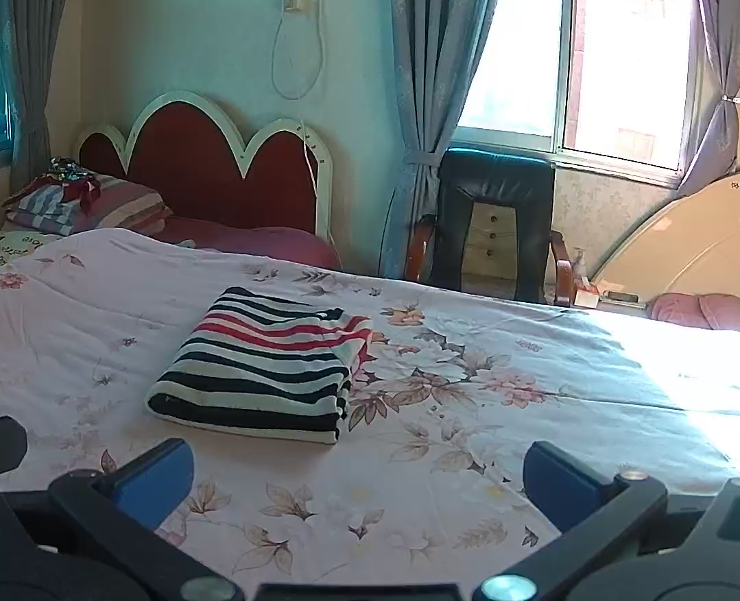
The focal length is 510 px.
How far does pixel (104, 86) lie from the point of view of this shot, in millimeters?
2216 mm

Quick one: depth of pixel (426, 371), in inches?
22.1 in

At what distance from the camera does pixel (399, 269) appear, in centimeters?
198.3 cm

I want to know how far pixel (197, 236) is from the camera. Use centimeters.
203.0 cm

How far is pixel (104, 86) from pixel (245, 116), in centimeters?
88.3 cm

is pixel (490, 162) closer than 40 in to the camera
no

